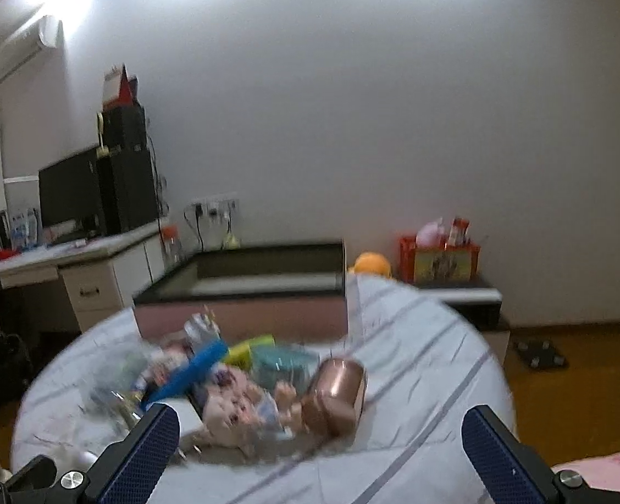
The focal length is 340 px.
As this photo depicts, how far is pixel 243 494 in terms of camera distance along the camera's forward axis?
174mm

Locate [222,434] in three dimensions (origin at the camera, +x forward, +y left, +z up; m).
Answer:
(0.213, 0.065, -0.129)

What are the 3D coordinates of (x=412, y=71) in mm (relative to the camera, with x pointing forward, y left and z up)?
(1336, -446, 837)

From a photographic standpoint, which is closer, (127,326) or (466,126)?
(127,326)

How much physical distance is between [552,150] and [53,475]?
193.3cm

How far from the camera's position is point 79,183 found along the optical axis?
1.426 m

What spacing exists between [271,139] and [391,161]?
0.540 meters

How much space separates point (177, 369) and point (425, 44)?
162.0 centimetres

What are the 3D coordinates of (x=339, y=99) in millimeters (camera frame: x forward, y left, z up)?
(1402, -124, 684)

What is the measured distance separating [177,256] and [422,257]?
1101 mm

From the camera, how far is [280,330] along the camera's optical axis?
0.389 meters

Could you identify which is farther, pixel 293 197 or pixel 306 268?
pixel 293 197

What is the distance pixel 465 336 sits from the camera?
0.351m

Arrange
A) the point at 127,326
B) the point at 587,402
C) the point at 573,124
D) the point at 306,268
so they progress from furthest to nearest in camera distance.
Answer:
1. the point at 573,124
2. the point at 587,402
3. the point at 306,268
4. the point at 127,326

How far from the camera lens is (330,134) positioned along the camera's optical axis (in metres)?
1.445

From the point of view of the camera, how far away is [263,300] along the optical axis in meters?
0.383

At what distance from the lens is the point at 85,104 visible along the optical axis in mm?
1489

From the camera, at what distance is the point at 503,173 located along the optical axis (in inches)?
55.22

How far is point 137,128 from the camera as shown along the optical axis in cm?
134.5

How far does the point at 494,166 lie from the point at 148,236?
1.605 m

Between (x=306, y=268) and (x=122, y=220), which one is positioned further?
(x=122, y=220)

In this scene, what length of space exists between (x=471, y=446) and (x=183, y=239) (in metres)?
1.677

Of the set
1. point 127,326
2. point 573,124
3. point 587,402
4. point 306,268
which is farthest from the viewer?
point 573,124
